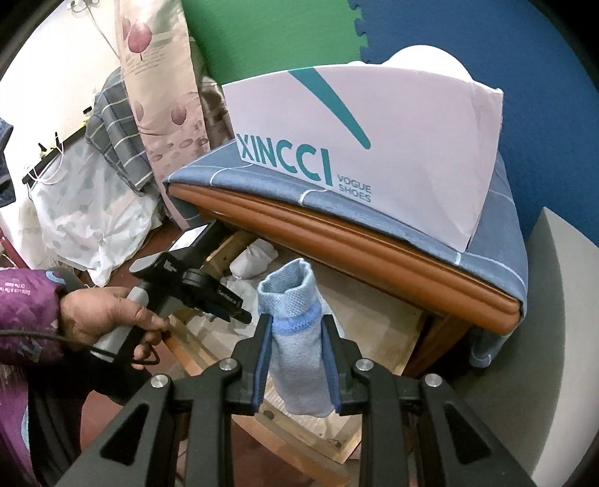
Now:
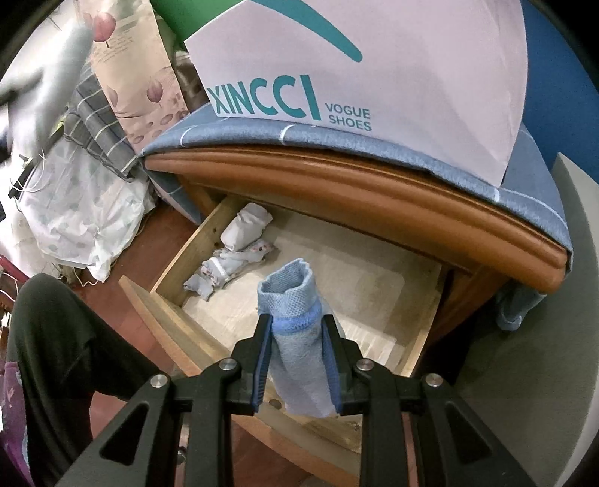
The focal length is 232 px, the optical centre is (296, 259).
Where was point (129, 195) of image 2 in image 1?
[138, 209]
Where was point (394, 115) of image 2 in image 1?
[389, 193]
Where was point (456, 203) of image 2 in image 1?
[426, 265]
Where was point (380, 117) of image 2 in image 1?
[378, 193]
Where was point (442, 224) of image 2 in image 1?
[414, 280]
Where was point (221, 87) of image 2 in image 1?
[250, 137]
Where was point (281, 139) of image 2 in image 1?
[300, 201]
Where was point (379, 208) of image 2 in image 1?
[368, 265]
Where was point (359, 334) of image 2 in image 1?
hidden
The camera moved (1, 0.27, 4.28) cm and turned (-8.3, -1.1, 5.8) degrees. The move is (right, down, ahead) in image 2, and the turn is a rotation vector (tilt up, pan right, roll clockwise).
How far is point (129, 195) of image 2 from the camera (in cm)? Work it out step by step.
Same point in image 1: (138, 209)
Lens distortion: too large to triangulate
Estimated depth ~ 87.8 cm
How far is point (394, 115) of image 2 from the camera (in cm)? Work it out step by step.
Same point in image 1: (389, 193)
Lens distortion: too large to triangulate
Estimated depth ~ 9.7 cm
